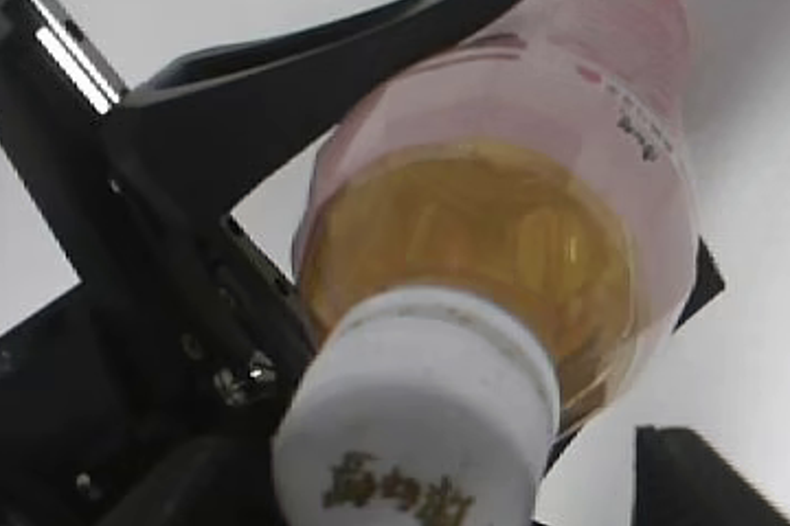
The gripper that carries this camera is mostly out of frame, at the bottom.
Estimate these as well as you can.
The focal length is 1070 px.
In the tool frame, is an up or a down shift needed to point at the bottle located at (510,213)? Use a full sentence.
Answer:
To aim directly at the bottle located at (510,213), the end effector must shift, in its own frame, up.
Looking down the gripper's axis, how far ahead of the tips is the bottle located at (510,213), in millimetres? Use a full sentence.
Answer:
Moving straight along its axis, the tool tip reaches the level of the bottle located at (510,213) after 22 mm.
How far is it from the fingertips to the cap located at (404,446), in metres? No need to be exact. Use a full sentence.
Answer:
The straight-line distance between the gripper tips and the cap located at (404,446) is 0.02 m.
